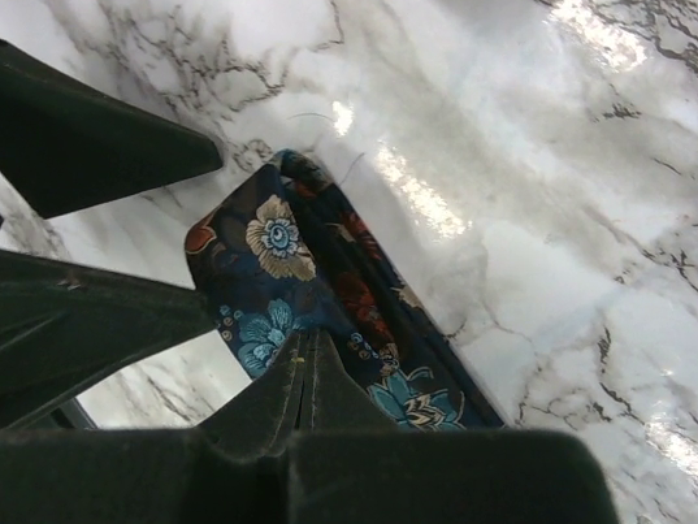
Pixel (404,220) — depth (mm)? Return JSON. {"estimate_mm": 167}
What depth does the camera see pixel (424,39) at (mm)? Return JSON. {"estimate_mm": 150}
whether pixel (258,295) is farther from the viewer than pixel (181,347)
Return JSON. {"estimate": false}
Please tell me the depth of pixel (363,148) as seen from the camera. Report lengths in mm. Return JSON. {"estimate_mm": 167}
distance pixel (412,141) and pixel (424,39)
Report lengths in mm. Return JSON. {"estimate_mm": 29}
